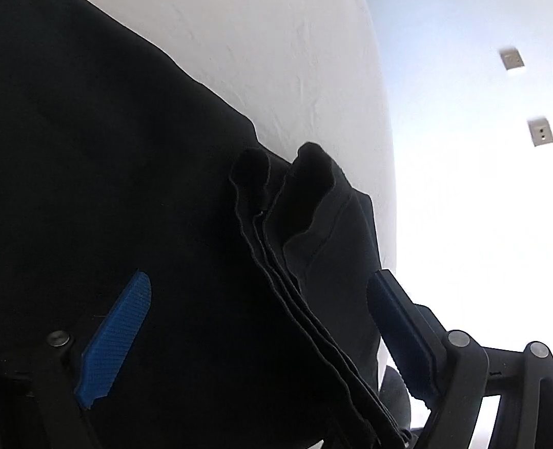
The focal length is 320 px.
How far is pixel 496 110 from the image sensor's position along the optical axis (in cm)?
118.7

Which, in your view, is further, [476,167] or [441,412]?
[476,167]

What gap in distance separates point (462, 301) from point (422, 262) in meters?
0.262

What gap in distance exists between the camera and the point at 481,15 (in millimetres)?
1266

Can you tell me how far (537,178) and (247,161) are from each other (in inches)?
57.33

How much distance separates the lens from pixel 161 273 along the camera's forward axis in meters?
0.143

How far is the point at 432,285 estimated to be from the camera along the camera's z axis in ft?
4.205

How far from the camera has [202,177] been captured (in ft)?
0.540

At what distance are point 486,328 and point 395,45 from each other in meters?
1.600

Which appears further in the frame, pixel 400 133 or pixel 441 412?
pixel 400 133

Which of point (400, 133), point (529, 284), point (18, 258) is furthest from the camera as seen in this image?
point (400, 133)

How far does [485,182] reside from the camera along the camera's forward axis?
47.00 inches

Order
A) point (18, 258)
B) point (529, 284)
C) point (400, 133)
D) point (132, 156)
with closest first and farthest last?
point (18, 258) < point (132, 156) < point (529, 284) < point (400, 133)

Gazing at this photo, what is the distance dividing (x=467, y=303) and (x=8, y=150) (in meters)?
1.476

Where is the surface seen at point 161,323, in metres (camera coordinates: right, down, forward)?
(-0.053, 0.047, 0.138)

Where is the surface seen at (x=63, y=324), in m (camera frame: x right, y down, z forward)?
(-0.081, 0.041, 0.100)

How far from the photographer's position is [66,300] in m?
0.105

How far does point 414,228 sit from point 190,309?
1.396 metres

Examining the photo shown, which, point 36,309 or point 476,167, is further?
point 476,167

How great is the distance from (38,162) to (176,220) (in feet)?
0.239

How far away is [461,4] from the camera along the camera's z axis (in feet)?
4.431

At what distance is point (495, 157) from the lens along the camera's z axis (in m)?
1.174

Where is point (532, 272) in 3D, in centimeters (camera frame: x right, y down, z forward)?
(107.6, 22.9, 101.7)
